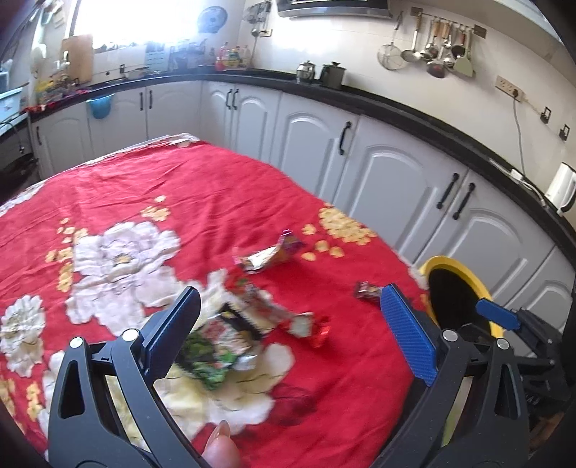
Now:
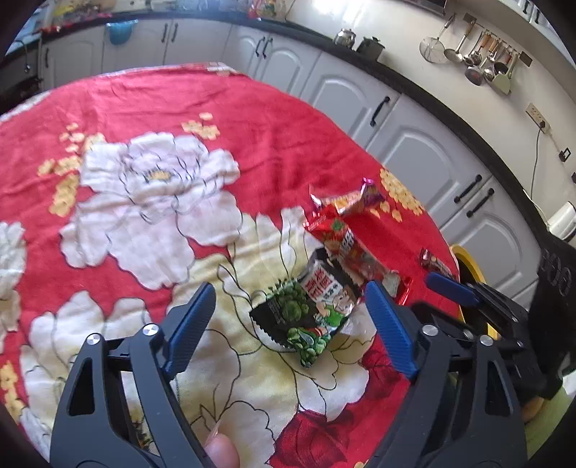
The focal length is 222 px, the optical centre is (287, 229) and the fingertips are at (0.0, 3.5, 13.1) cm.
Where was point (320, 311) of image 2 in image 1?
[217, 351]
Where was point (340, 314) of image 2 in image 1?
[233, 353]
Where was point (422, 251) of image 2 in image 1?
[357, 284]
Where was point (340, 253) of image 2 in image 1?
[252, 303]
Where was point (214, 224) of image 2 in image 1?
[156, 291]
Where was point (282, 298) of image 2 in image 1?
[188, 341]
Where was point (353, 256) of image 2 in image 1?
[259, 305]
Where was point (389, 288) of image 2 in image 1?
[300, 329]
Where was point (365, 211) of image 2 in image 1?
[293, 258]
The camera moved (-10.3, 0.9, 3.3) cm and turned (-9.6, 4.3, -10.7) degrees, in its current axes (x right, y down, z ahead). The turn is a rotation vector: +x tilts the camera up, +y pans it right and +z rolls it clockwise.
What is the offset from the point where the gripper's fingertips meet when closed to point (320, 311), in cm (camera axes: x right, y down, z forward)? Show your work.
Same point in image 1: (217, 351)
Lens distortion: too large to triangulate
Depth by eye: about 12.8 cm
Right of the camera: about 2.0 cm
Down from the camera: about 5.0 cm
Offset = (right, down, depth) - fingertips = (2.0, 5.0, 12.8) - (0.0, 3.5, 13.1) = (2.0, 1.5, -0.3) cm
If I closed now, would that point be between the fingertips? maybe
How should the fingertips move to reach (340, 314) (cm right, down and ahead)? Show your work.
Same point in image 1: (233, 353)
Lens distortion: too large to triangulate
Depth by eye: about 13.0 cm
Right of the camera: about 3.3 cm
Down from the camera: about 5.4 cm
Offset = (right, down, depth) - fingertips = (3.3, 5.4, 13.0) - (0.0, 3.5, 13.1) = (3.3, 1.9, -0.1) cm
If I closed now, would that point be between the fingertips? maybe
